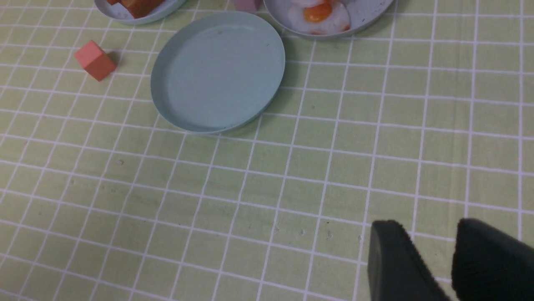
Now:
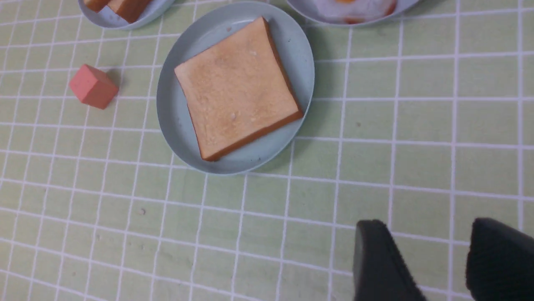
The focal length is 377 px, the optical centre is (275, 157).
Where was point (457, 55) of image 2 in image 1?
[388, 66]
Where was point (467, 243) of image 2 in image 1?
[382, 190]
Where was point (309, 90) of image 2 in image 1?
[278, 79]
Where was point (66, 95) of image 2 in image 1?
[65, 67]
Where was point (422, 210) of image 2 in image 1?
[352, 167]
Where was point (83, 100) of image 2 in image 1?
[85, 68]
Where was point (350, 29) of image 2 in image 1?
[314, 41]
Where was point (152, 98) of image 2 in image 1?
[147, 76]
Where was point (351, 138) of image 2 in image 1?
[306, 115]
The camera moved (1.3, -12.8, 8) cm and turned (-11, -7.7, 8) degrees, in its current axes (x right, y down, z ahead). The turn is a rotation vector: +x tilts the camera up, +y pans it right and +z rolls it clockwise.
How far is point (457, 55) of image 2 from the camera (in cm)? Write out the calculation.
Match in image 1: (388, 66)
Lens distortion: small
With the camera's turn undone = (388, 66) rotated by (11, 7.7, -8) degrees = (436, -44)
Disparity in y = -44 - 55 = -99 px
Pixels from centre = -44 - 157 = -201 px
Depth = (focal length · move down - pixels from centre · move ahead) / disparity = (377 · (-12.8) - (-201) · 8) / (-99) = (-4825.6 - (-1608)) / (-99) = -3217.6 / (-99) = 32.5 cm
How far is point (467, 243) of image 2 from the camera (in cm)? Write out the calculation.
Match in image 1: (382, 190)
Lens distortion: small
With the camera's turn undone = (382, 190) rotated by (11, 7.7, -8) degrees = (439, 98)
Disparity in y = 98 - 243 = -145 px
Pixels from centre = 98 - 157 = -59 px
Depth = (focal length · move down - pixels from centre · move ahead) / disparity = (377 · (-12.8) - (-59) · 8) / (-145) = (-4825.6 - (-472)) / (-145) = -4353.6 / (-145) = 30.0 cm
